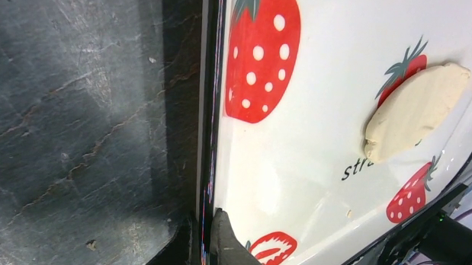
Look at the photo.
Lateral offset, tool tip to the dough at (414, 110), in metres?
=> 0.139 metres to the right
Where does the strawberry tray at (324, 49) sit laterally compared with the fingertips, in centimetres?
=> 5.1 centimetres to the right
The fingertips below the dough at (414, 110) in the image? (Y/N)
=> Y
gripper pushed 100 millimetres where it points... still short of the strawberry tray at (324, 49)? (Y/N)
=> N
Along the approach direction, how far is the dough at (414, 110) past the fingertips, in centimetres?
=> 9.2 centimetres
